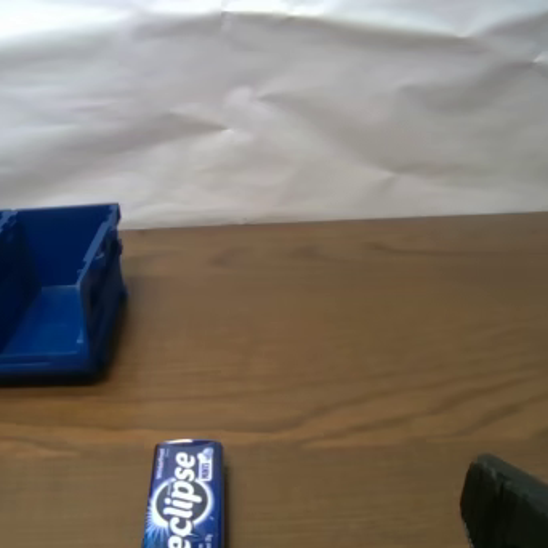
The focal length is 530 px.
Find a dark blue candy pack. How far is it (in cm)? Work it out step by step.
Pixel: (183, 535)
Endpoints: (148, 506), (223, 510)
Apparent span = √((223 − 148)² + (510 − 506)²) = 75 px
Actual span ≈ 3.7 cm
Distance = focal length × actual span / apparent span = 530 × 3.7 / 75 = 26.1 cm
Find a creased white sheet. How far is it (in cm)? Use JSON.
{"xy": [212, 111], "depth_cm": 53.5}
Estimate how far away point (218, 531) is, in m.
0.25
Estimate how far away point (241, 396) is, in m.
0.36
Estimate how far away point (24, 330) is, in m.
0.44
